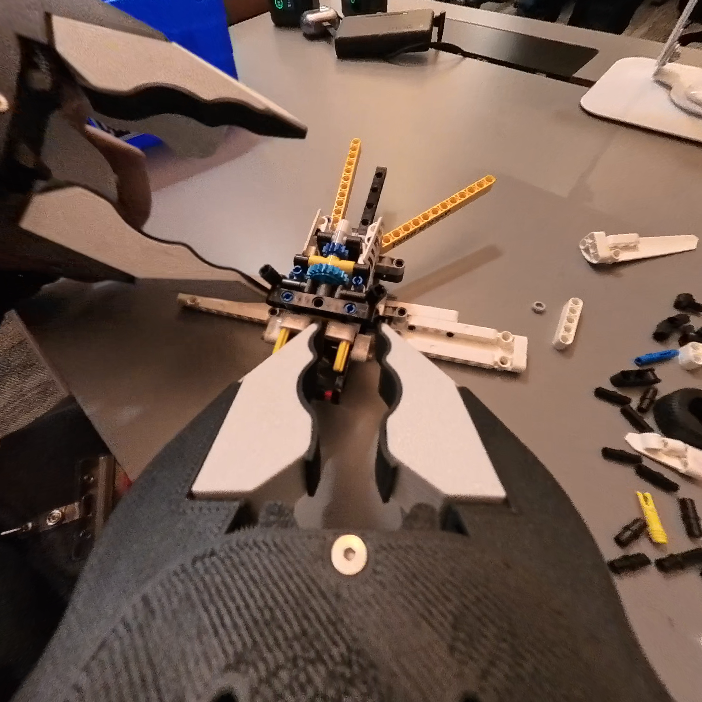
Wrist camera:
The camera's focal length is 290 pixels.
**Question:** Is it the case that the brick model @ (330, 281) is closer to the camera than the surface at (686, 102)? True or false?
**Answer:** True.

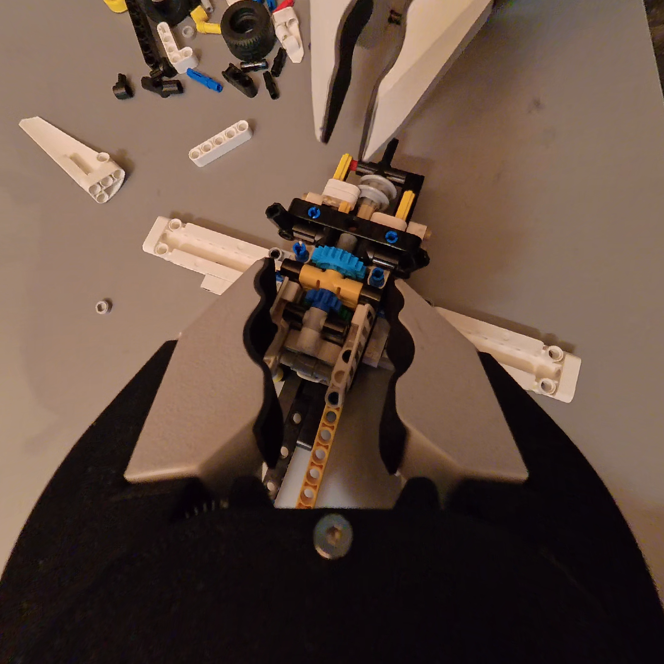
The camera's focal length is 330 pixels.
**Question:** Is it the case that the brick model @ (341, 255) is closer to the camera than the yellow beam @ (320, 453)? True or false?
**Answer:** True.

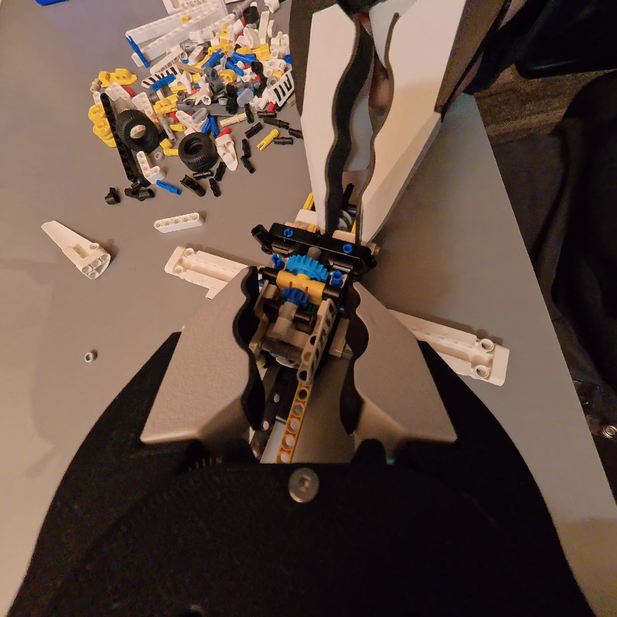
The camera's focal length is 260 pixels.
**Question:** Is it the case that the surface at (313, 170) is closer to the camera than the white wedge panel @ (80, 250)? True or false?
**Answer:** True.

